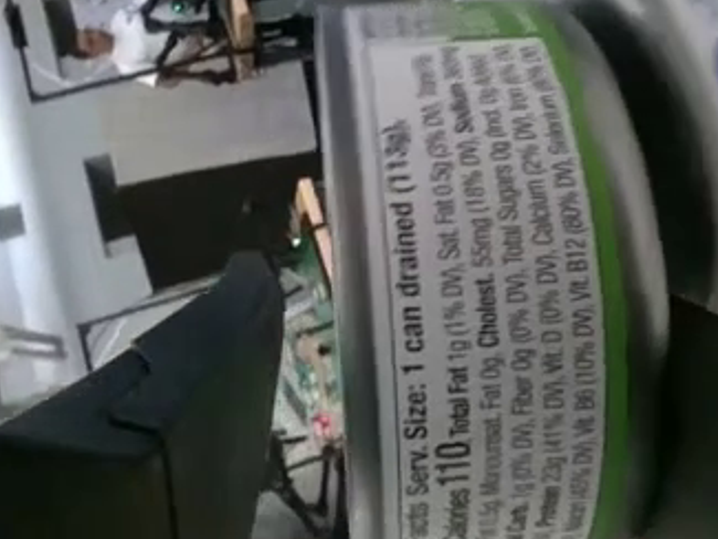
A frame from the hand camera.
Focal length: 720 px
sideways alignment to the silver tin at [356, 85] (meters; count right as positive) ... -0.010
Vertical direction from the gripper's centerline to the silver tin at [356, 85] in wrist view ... up
